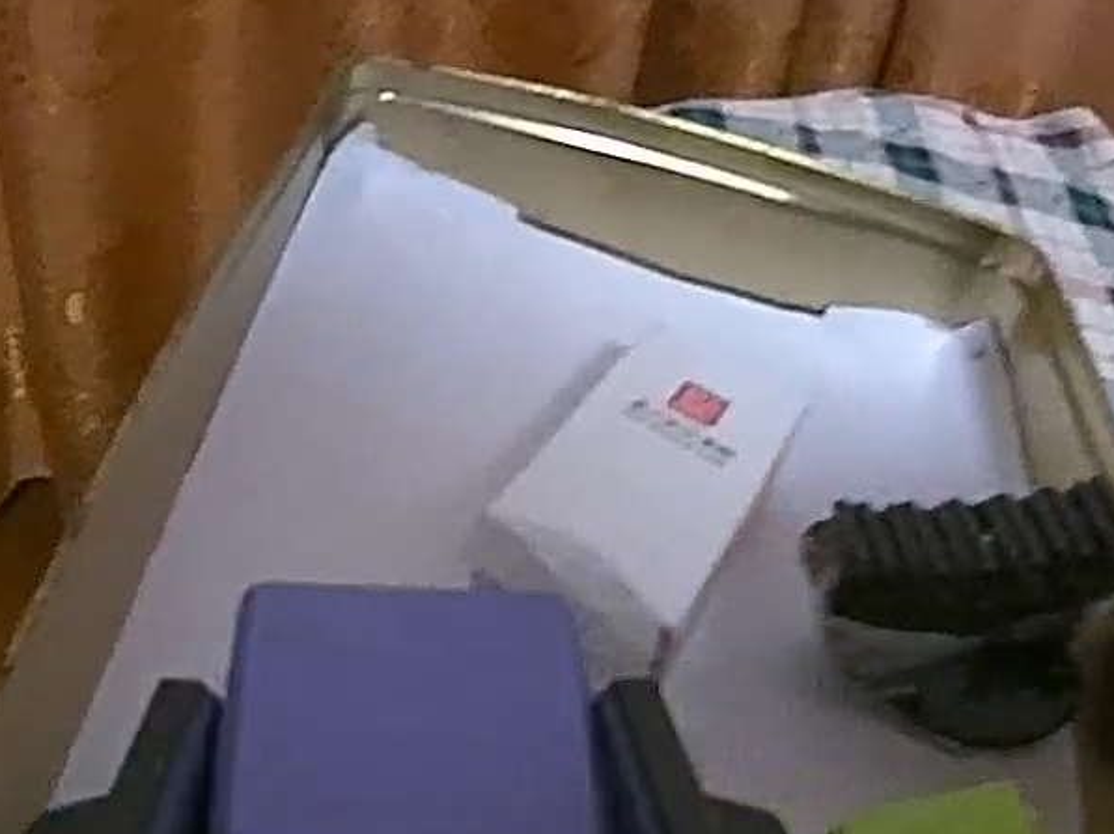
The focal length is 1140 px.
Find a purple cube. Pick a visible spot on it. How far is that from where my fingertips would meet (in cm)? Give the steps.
Where the fingertips would meet: at (401, 723), depth ≈ 13.1 cm
Purple cube: at (411, 795), depth ≈ 10.2 cm
Forward = object depth - fingertip depth = 10.2 - 13.1 = -2.9 cm
Right of the fingertips ≈ 0.1 cm
Down from the fingertips ≈ -0.1 cm
Distance = √(forward² + right² + down²) = √((-2.9)² + 0.1² + (-0.1)²) = 2.9 cm
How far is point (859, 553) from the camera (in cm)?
19.0
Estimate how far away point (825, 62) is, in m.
0.569
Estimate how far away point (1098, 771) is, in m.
0.192
